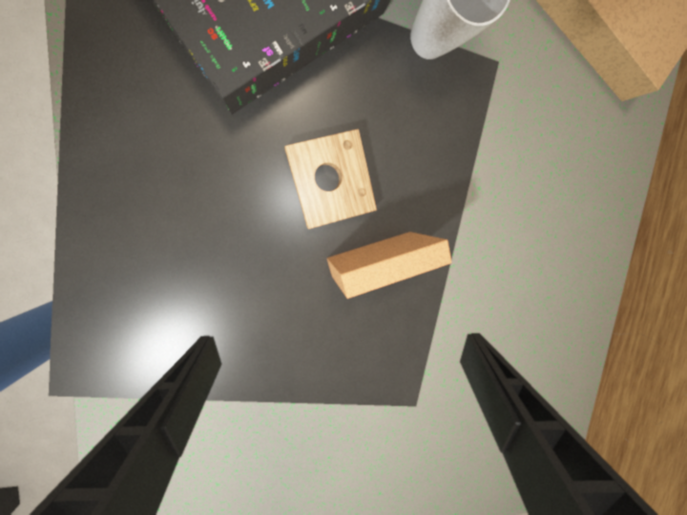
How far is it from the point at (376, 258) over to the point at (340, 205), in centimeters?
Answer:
8 centimeters.
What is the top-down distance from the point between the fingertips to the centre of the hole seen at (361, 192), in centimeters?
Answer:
10 centimeters.
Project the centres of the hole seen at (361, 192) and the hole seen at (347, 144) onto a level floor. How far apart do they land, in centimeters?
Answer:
5 centimeters.
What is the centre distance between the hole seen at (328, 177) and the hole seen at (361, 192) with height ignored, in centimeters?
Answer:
4 centimeters.
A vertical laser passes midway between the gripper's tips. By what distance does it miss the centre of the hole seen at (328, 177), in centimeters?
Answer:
9 centimeters.
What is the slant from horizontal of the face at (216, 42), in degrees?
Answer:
0°.
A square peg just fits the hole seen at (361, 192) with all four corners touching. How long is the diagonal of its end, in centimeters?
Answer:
1 centimeter.
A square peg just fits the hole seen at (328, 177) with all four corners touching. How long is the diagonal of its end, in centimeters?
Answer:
3 centimeters.
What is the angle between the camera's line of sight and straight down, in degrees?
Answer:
16°.
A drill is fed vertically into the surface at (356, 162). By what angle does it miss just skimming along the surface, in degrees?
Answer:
90°.
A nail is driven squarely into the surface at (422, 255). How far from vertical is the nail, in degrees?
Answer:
1°.
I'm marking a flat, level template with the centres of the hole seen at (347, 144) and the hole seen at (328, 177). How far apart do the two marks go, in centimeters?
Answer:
4 centimeters.
